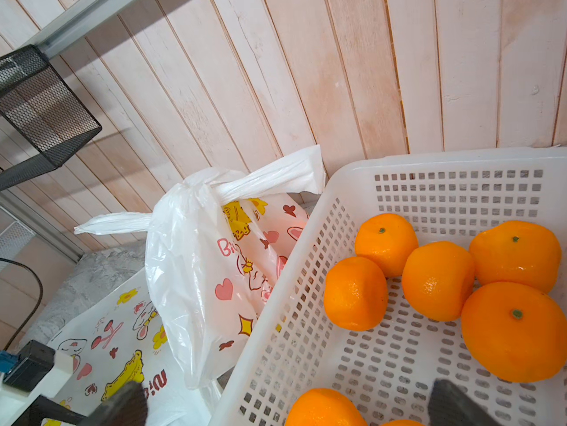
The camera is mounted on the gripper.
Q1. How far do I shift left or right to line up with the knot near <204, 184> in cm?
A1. Left by 10.3 cm

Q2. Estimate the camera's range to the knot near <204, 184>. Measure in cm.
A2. 34.5 cm

